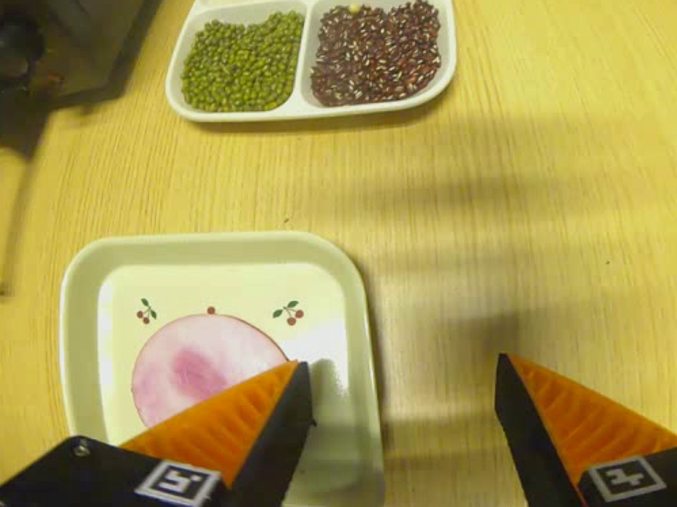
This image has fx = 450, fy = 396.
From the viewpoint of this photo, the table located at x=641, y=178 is 16.4 centimetres away.
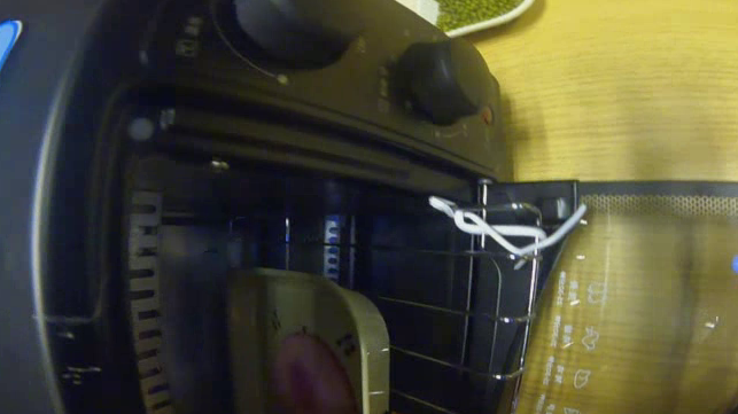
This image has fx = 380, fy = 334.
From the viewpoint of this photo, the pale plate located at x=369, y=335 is 13.1 centimetres away.
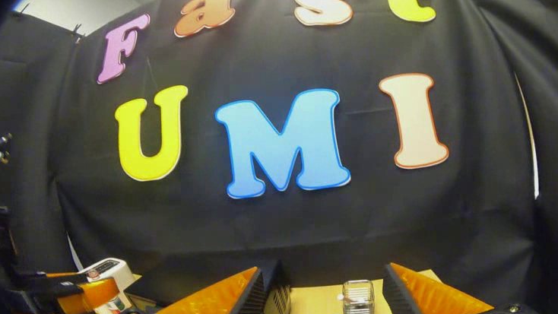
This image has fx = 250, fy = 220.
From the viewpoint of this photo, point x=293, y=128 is 62.7 centimetres away.
